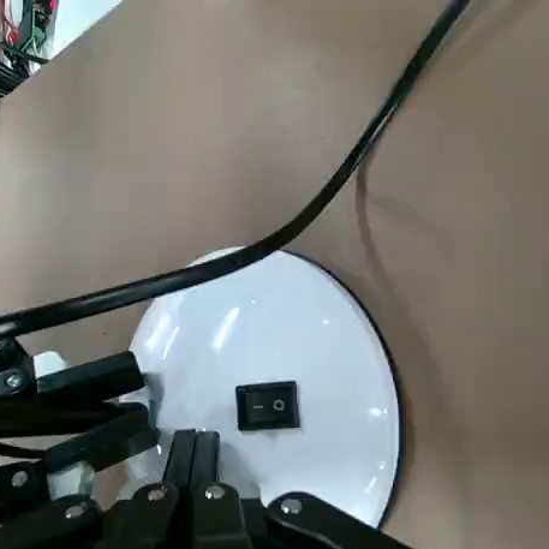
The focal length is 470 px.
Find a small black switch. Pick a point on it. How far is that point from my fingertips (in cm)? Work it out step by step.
Where the fingertips would meet: at (200, 453), depth ≈ 15.6 cm
Small black switch: at (269, 405), depth ≈ 17.2 cm
Ahead = object depth - fingertip depth = 17.2 - 15.6 = 1.6 cm
Right of the fingertips ≈ 2.5 cm
Down from the fingertips ≈ -1.2 cm
Straight-line distance = sqrt(ahead^2 + right^2 + down^2) = sqrt(1.6^2 + 2.5^2 + (-1.2)^2) = 3.2 cm
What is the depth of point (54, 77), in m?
0.368
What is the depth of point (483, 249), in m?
0.144
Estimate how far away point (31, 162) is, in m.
0.369
